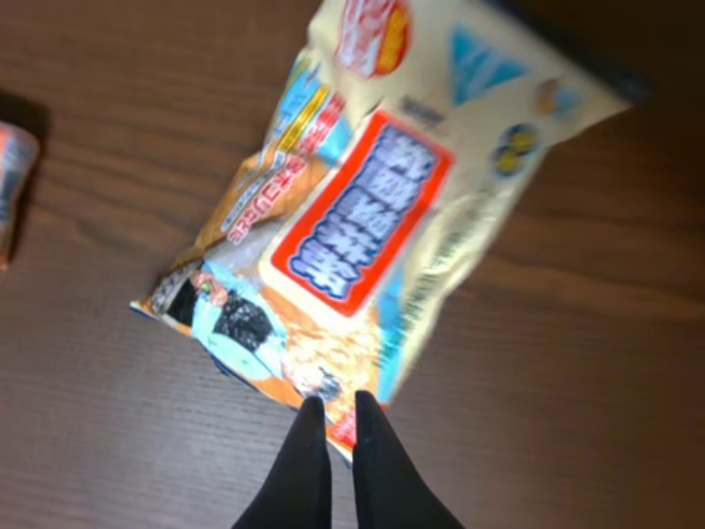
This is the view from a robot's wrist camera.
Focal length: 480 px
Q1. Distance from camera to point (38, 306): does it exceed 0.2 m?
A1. Yes

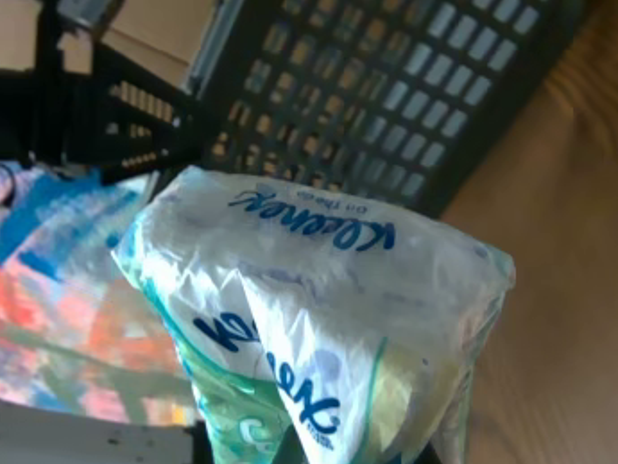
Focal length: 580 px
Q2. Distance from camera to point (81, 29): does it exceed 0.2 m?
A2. Yes

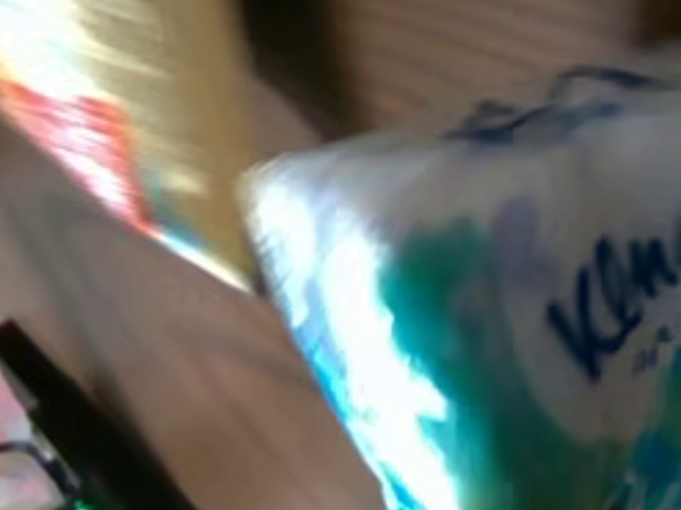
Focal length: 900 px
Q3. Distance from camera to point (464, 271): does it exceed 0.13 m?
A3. No

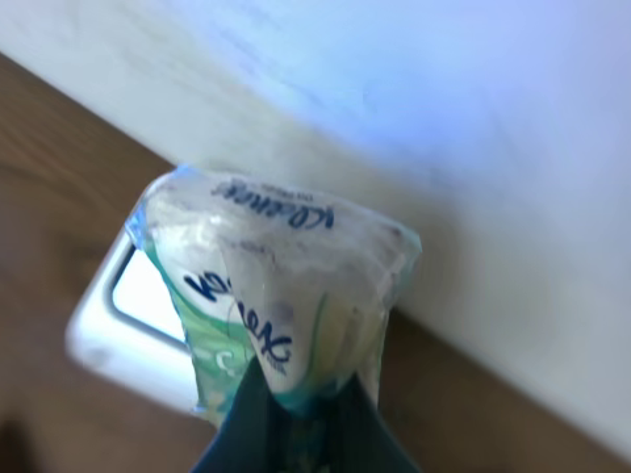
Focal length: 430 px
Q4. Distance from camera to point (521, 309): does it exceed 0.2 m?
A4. Yes

